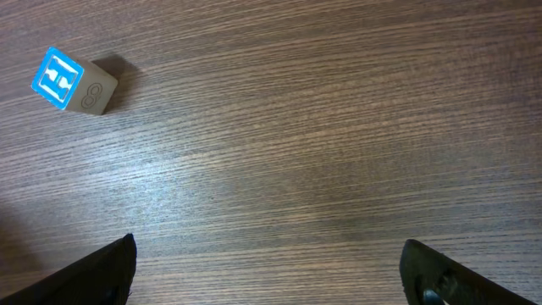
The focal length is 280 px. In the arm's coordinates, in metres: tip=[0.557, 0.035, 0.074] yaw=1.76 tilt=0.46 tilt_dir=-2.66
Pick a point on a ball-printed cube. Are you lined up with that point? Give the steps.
Ball-printed cube: pixel (72, 81)
Going straight down, the gripper lands at: (287, 207)
Error right in the image ≈ -0.135 m
Error up in the image ≈ 0.079 m
Image right, in the arm's axes = (cos(yaw), sin(yaw)) = (cos(1.76), sin(1.76)) = (-0.188, 0.982)
Image up, in the arm's axes = (-sin(yaw), cos(yaw)) = (-0.982, -0.188)
Move = error right * image right + error up * image up = -0.135 * (-0.188, 0.982) + 0.079 * (-0.982, -0.188) = (-0.052, -0.147) m
New position = tip + move = (0.557, 0.035) + (-0.052, -0.147) = (0.505, -0.112) m
Length of the move = sqrt((-0.052)^2 + (-0.147)^2) = 0.156 m
Lined up (within 0.02 m)? 0.156 >= 0.02, so no
